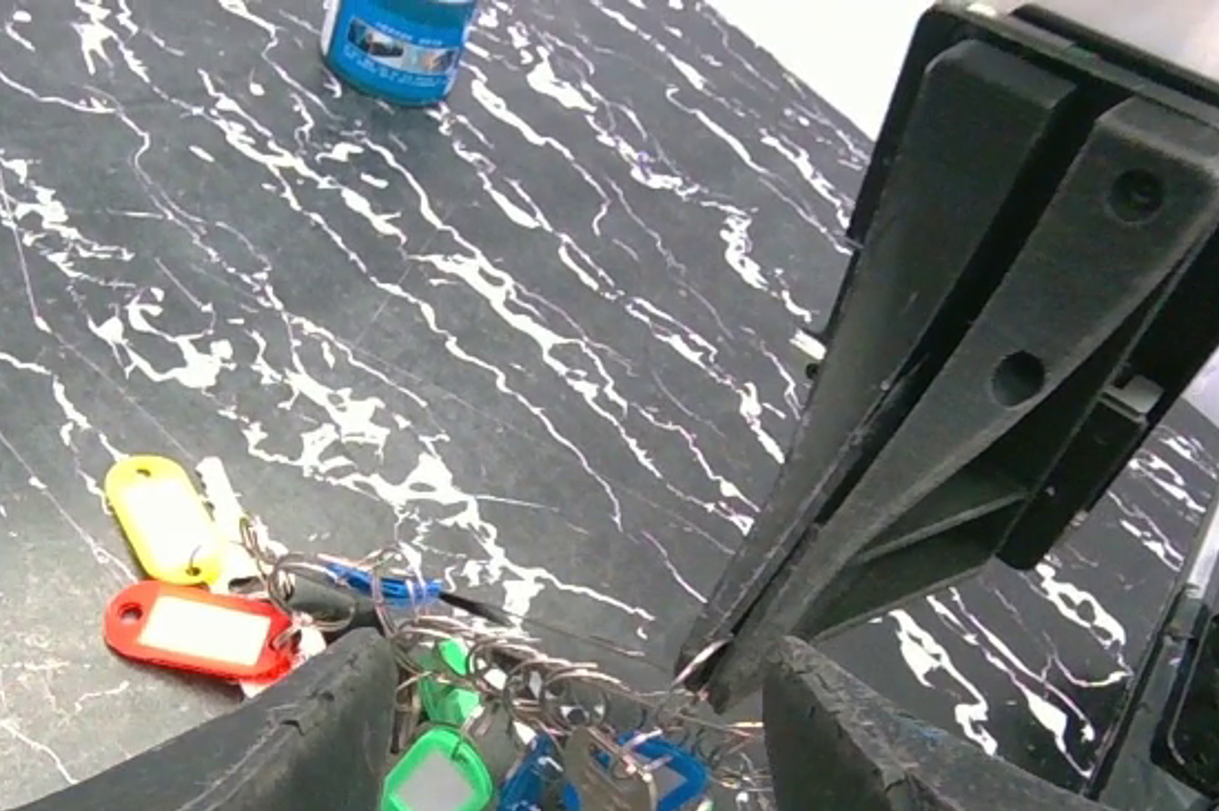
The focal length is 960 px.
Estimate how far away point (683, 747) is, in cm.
19.7
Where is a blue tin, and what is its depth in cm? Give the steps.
Position in the image: (395, 45)
Opposite edges: (324, 53), (459, 53)
Span in the image = 459 - 324 = 135 px
True span ≈ 6.2 cm
Distance = focal length × true span / span in the image = 960 × 6.2 / 135 = 44.1 cm
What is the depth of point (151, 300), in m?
0.321
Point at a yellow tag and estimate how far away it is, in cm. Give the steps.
Position in the image: (154, 497)
Opposite edges: (130, 539), (200, 502)
Span in the image = √((200 - 130)² + (539 - 502)²) = 79 px
True span ≈ 2.2 cm
Distance = focal length × true span / span in the image = 960 × 2.2 / 79 = 26.7 cm
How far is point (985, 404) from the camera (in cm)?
16.5
